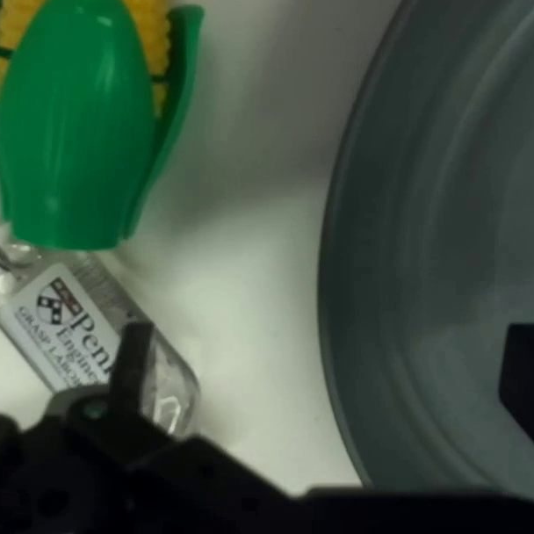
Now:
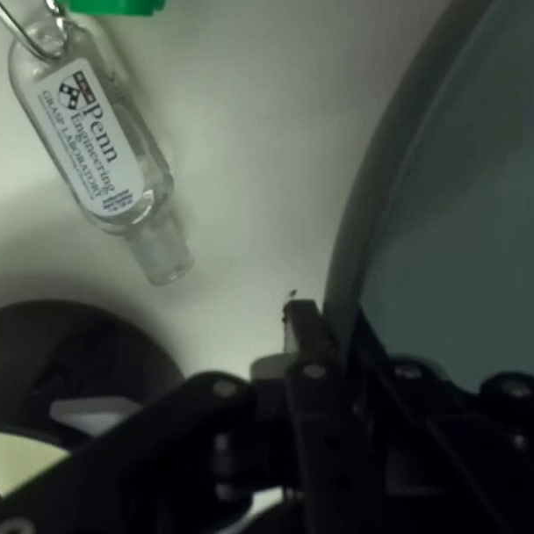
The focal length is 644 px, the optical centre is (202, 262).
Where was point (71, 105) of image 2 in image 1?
[55, 320]
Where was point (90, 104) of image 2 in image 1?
[76, 316]
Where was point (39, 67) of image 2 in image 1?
[9, 278]
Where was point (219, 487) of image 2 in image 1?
on the gripper
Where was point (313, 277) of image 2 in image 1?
hidden
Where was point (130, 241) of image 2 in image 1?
hidden
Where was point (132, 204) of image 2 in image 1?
hidden
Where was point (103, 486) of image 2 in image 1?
on the gripper
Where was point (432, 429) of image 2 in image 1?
on the gripper
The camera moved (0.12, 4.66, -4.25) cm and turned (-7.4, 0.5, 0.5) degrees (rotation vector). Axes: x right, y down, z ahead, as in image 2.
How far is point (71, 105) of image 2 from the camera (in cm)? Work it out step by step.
Match in image 1: (55, 320)
Lens distortion: small
Without the rotation = (55, 320) rotated by (7.4, -0.5, -0.5) degrees = (50, 238)
Disparity in y = 238 - 105 = 133 px
Pixels from centre = 238 - 262 = -24 px
Depth = (focal length * move down - pixels from centre * move ahead) / disparity = (644 * 4.66 - (-24) * (-4.25)) / 133 = (3001.04 - 102) / 133 = 2899.04 / 133 = 21.8 cm
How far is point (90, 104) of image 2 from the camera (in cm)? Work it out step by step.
Match in image 1: (76, 316)
Lens distortion: small
Without the rotation = (76, 316) rotated by (7.4, -0.5, -0.5) degrees = (71, 234)
Disparity in y = 234 - 104 = 130 px
Pixels from centre = 234 - 262 = -28 px
Depth = (focal length * move down - pixels from centre * move ahead) / disparity = (644 * 4.66 - (-28) * (-4.25)) / 130 = (3001.04 - 119) / 130 = 2882.04 / 130 = 22.2 cm
